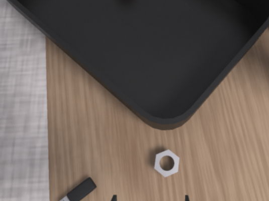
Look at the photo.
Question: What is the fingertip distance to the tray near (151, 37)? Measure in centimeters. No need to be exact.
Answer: 21 centimeters

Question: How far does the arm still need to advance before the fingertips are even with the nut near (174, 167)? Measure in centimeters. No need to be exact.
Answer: 9 centimeters

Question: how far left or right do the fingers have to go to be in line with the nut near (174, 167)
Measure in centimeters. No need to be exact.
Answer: right by 2 centimeters

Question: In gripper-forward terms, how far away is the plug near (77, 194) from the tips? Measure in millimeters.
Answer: 77 millimeters

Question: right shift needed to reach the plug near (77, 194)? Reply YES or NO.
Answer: NO

